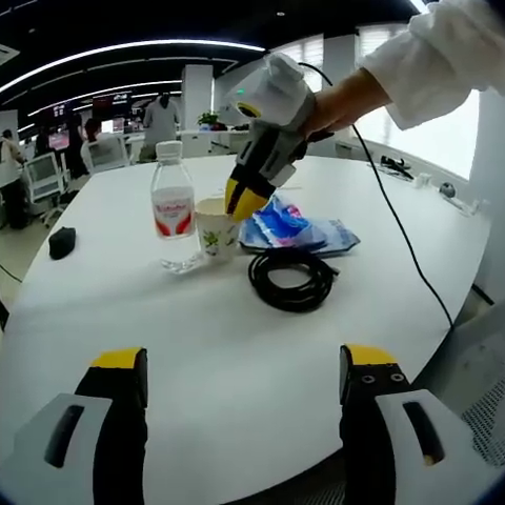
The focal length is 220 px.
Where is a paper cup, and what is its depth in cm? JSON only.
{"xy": [218, 230], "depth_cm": 29.7}
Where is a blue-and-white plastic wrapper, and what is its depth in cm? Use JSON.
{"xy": [279, 225], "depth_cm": 38.9}
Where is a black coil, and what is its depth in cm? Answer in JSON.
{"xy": [306, 297], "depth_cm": 27.0}
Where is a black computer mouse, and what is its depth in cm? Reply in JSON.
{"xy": [61, 242], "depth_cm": 31.6}
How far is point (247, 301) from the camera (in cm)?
27.1
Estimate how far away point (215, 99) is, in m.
5.37
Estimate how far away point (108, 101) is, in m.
2.16
